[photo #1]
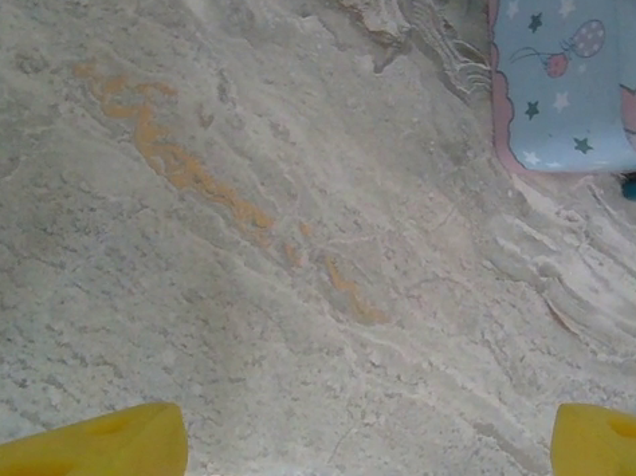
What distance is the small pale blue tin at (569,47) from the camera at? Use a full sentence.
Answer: From the look of it, the small pale blue tin at (569,47) is 16.4 cm from the camera.
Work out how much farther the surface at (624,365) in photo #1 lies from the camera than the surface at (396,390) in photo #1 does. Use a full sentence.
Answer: The depth of the surface at (624,365) in photo #1 minus the depth of the surface at (396,390) in photo #1 comes out to 4.2 cm.
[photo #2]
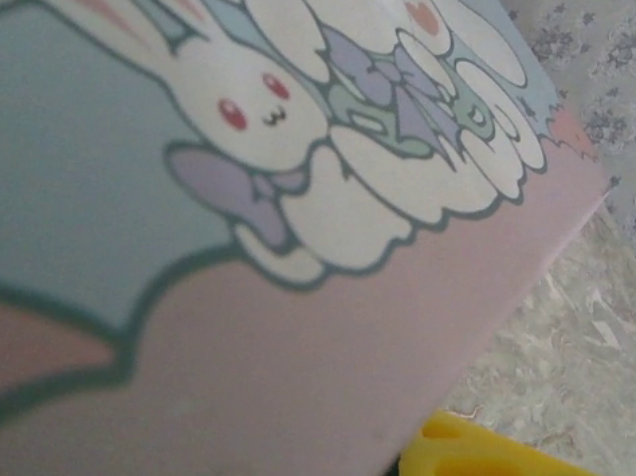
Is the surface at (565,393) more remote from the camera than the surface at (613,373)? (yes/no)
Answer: no
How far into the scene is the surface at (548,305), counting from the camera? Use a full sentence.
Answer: In this image, the depth of the surface at (548,305) is roughly 27.4 cm.
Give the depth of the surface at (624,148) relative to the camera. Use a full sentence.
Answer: Seen from the camera, the surface at (624,148) lies at a depth of 55.4 cm.
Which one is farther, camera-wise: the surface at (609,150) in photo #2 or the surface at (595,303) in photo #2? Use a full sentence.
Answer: Out of the surface at (609,150) in photo #2 and the surface at (595,303) in photo #2, the one further from the camera is the surface at (609,150) in photo #2.
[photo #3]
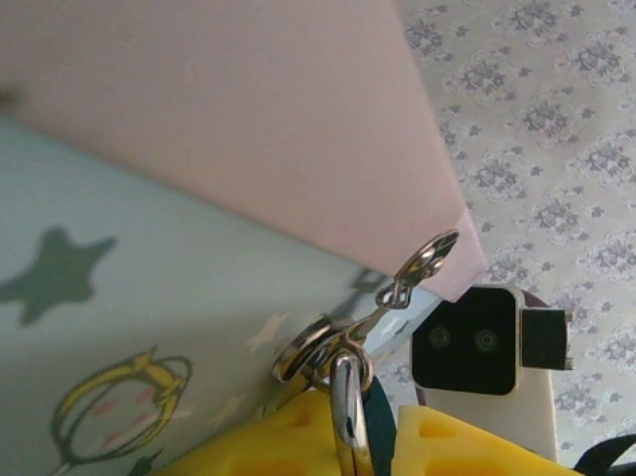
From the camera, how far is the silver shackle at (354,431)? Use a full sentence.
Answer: The camera is separated from the silver shackle at (354,431) by 6.9 cm.
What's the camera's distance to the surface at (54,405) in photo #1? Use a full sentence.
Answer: Looking through the camera, the surface at (54,405) in photo #1 is about 15.1 cm away.
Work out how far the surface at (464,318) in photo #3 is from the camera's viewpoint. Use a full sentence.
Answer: Relative to the camera, the surface at (464,318) in photo #3 sits at a depth of 20.3 cm.
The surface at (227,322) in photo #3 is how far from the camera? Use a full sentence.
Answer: In camera coordinates, the surface at (227,322) in photo #3 has a depth of 5.6 cm.
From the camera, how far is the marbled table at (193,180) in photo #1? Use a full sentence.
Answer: The marbled table at (193,180) in photo #1 has a depth from the camera of 16.4 cm.
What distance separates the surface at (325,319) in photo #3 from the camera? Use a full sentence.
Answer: Looking through the camera, the surface at (325,319) in photo #3 is about 7.4 cm away.
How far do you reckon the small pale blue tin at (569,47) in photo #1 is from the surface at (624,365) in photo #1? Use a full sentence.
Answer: The vector from the small pale blue tin at (569,47) in photo #1 to the surface at (624,365) in photo #1 has a length of 15.1 cm.
